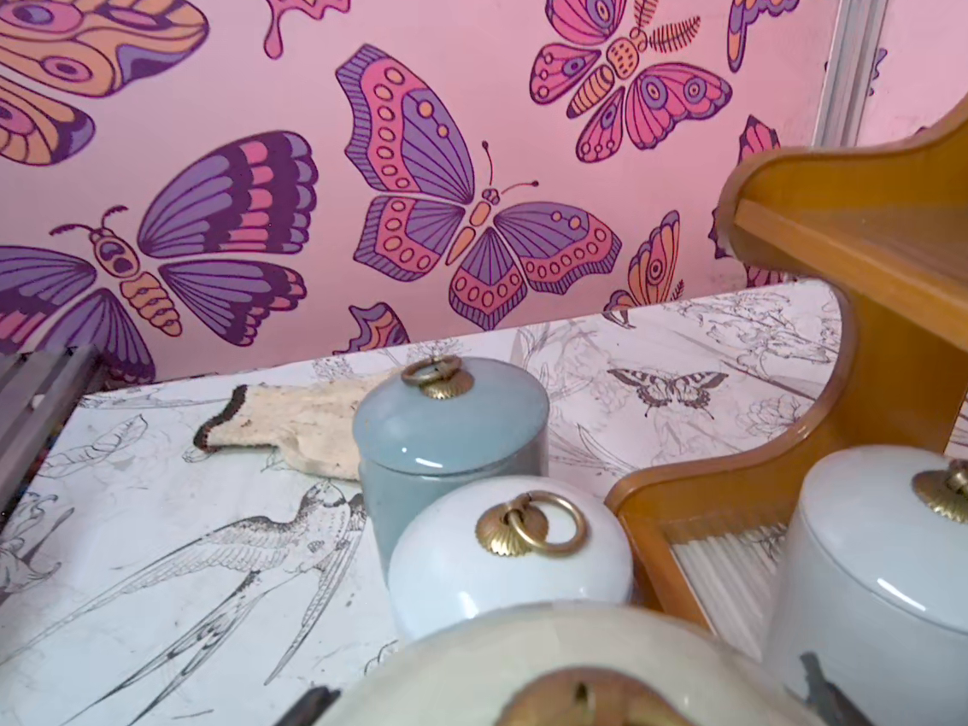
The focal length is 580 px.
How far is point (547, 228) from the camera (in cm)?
57.4
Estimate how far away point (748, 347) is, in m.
0.48
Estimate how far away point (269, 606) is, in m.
0.26
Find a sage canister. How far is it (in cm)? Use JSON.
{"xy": [454, 421], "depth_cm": 22.2}
